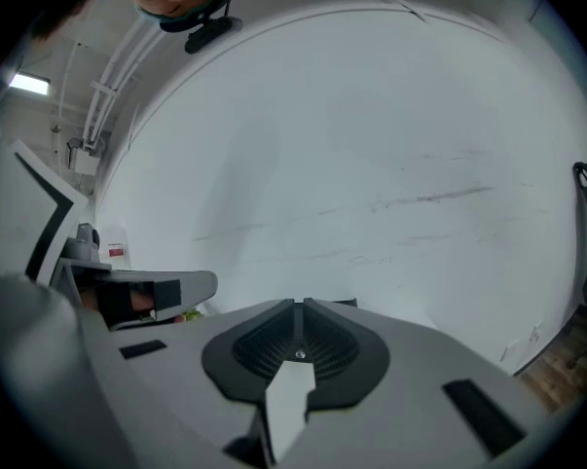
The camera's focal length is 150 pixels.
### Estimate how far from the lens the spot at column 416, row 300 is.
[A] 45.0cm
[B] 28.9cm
B

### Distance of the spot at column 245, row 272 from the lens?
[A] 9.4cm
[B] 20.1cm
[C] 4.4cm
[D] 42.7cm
D

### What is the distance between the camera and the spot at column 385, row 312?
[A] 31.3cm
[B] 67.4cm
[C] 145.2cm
A

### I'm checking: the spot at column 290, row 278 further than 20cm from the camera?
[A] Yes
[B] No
A

